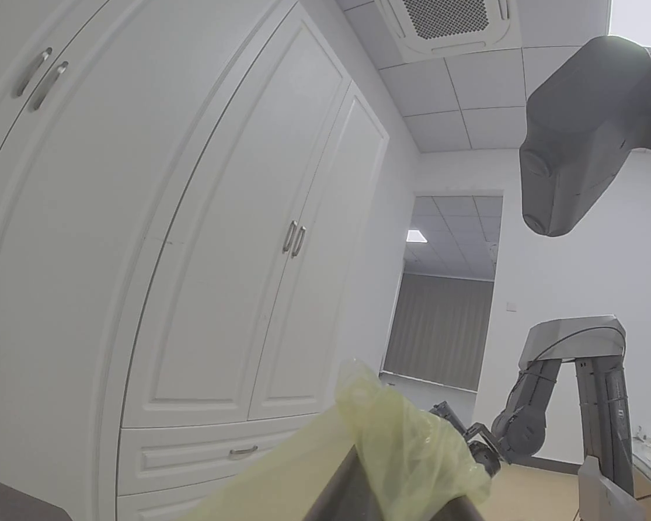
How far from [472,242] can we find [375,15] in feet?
13.16

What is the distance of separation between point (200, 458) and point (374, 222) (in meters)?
2.13

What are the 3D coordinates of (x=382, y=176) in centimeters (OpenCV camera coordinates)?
(47.8, -74.0, 258.3)

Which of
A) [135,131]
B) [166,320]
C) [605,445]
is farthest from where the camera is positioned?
[166,320]

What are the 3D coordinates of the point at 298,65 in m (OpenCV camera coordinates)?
(-0.116, -0.653, 0.941)

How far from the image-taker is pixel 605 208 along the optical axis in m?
1.89

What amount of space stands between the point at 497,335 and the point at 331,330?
1738mm

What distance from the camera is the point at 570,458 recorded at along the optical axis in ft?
5.00

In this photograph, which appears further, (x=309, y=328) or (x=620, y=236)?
(x=620, y=236)

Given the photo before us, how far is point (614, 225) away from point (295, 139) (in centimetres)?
263.2

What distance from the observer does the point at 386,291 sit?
283.5 cm

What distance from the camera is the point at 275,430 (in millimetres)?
983

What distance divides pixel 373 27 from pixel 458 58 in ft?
2.26

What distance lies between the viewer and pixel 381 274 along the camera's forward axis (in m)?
2.73

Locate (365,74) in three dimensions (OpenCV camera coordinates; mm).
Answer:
(265, -1517, 2246)

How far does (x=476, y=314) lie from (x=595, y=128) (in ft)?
20.97

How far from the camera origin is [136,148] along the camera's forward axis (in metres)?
0.61

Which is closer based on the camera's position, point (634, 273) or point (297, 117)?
point (297, 117)

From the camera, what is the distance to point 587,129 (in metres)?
0.09

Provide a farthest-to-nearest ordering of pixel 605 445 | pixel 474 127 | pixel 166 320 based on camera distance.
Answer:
pixel 474 127
pixel 166 320
pixel 605 445

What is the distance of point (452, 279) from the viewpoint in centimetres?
599.5

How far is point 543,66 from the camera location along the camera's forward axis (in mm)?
1637

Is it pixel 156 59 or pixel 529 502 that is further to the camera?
pixel 529 502
